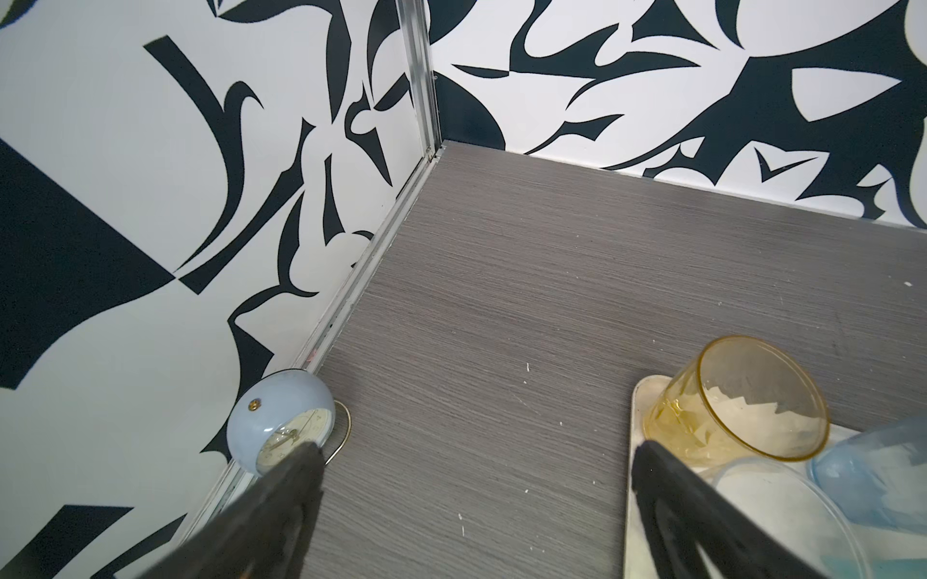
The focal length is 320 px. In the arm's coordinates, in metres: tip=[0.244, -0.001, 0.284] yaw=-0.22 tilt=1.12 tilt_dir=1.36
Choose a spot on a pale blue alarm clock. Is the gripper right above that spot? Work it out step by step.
Pale blue alarm clock: pixel (281, 415)
Spot straight below the gripper: (473, 517)
Gap right in the image ≈ -0.166 m
Gap up in the image ≈ 0.065 m
Image right, in the arm's axes = (cos(yaw), sin(yaw)) = (cos(-0.22), sin(-0.22)) = (0.976, -0.218)
Image up, in the arm's axes = (-sin(yaw), cos(yaw)) = (0.218, 0.976)
Move = gap right × image right + gap up × image up = -0.166 × (0.976, -0.218) + 0.065 × (0.218, 0.976) = (-0.148, 0.100) m
Goal = tip + move = (0.244, -0.001) + (-0.148, 0.100) = (0.096, 0.099) m
Length of the move = √((-0.148)² + 0.100²) = 0.179 m
Lined up (within 0.02 m)? 0.179 ≥ 0.02, so no
